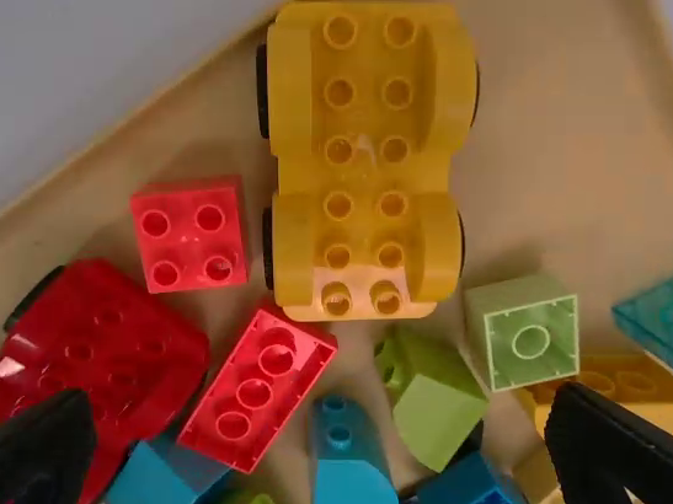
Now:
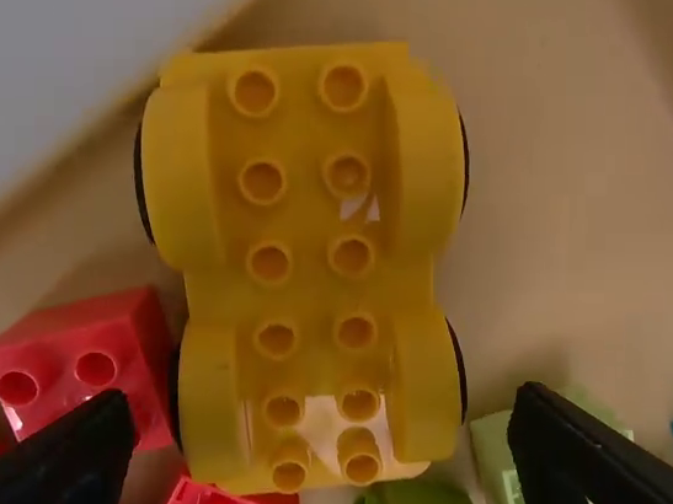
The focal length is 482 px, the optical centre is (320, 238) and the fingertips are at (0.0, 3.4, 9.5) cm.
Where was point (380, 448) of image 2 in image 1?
[401, 294]
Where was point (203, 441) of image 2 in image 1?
[285, 272]
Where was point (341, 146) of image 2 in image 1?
[395, 72]
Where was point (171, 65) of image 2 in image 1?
[285, 8]
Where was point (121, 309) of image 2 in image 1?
[228, 182]
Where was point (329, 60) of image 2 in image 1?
[391, 12]
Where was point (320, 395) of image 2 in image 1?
[364, 249]
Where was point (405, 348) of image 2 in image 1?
[424, 217]
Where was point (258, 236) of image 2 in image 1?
[333, 131]
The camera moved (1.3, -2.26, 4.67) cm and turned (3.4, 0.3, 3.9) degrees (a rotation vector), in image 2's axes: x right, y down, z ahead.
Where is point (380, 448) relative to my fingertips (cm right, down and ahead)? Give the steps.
Match in image 1: (401, 294)
Lens distortion: small
Corrected for the turn = (401, 294) rotated by (-3.4, -0.3, -3.9) degrees = (404, 318)
Parallax in y = 318 - 448 = -130 px
Pixels from centre = 318 - 238 = 80 px
Depth = (focal length · move down - pixels from centre · move ahead) / parallax = (482 · (-2.26) - 80 · 4.67) / (-130) = (-1089.32 - 373.6) / (-130) = -1462.92 / (-130) = 11.3 cm
Right of the camera = (x - centre x) · depth / focal length = (380 - 320) · 11.3 / 482 = 1.4 cm
Down from the camera = (y - centre y) · depth / focal length = (448 - 238) · 11.3 / 482 = 4.9 cm
From the fingertips = (right, down, depth) - fingertips = (1.4, 4.9, 11.3) - (0.0, 3.4, 9.5) = (1.4, 1.5, 1.8) cm
Would the fingertips close on that exact spot? no
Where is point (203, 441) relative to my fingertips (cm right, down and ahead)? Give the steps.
Match in image 1: (285, 272)
Lens distortion: small
Corrected for the turn = (285, 272) rotated by (-3.4, -0.3, -3.9) degrees = (286, 303)
Parallax in y = 303 - 441 = -138 px
Pixels from centre = 303 - 238 = 65 px
Depth = (focal length · move down - pixels from centre · move ahead) / parallax = (482 · (-2.26) - 65 · 4.67) / (-138) = (-1089.32 - 303.55) / (-138) = -1392.87 / (-138) = 10.1 cm
Right of the camera = (x - centre x) · depth / focal length = (203 - 320) · 10.1 / 482 = -2.5 cm
Down from the camera = (y - centre y) · depth / focal length = (441 - 238) · 10.1 / 482 = 4.3 cm
From the fingertips = (right, down, depth) - fingertips = (-2.5, 4.3, 10.1) - (0.0, 3.4, 9.5) = (-2.5, 0.9, 0.6) cm
Would the fingertips close on that exact spot? maybe
